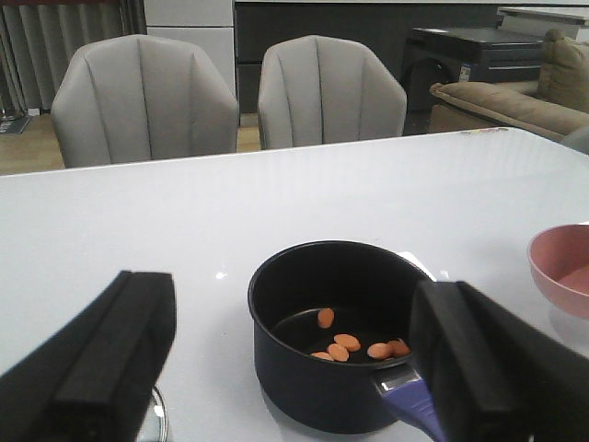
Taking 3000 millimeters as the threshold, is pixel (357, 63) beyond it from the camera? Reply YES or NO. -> NO
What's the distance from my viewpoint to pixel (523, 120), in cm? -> That's 145.7 centimeters.
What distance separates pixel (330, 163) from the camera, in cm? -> 88.2 centimeters or so.
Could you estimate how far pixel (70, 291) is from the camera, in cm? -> I'd estimate 51.9 centimeters.
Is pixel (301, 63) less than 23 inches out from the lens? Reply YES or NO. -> NO
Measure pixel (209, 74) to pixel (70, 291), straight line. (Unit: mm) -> Around 850 millimeters.
